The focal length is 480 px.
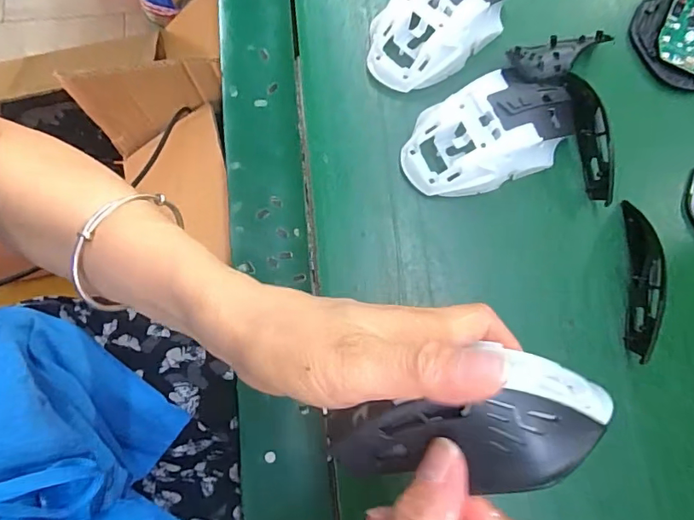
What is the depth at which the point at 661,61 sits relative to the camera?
1.121ft

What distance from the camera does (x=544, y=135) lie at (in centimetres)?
30.1

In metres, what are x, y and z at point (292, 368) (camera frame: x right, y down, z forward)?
(-0.020, 0.041, 0.181)

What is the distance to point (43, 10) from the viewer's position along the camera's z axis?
1224 millimetres

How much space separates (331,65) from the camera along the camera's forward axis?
13.72 inches

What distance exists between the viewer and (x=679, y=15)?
0.344 m

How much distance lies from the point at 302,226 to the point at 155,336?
0.633 ft

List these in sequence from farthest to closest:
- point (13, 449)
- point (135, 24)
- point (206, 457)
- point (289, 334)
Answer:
point (135, 24)
point (206, 457)
point (13, 449)
point (289, 334)

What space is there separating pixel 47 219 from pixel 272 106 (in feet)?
0.518

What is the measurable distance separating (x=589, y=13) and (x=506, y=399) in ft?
1.036

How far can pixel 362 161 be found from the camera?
0.329m

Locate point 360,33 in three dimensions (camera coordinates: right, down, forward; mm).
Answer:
(10, -163, 350)

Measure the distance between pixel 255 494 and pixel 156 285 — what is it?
0.467ft

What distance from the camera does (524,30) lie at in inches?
13.77

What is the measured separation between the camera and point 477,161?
29.8 centimetres

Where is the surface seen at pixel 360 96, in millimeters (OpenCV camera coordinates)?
(9, -115, 340)

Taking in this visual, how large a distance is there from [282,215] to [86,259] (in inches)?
4.61

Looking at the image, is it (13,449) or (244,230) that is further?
(244,230)

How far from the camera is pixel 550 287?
31.4 cm

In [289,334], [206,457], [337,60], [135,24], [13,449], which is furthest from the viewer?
[135,24]

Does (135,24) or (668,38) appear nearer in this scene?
(668,38)

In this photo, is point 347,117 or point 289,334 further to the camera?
point 347,117

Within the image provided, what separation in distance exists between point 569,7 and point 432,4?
0.114 metres
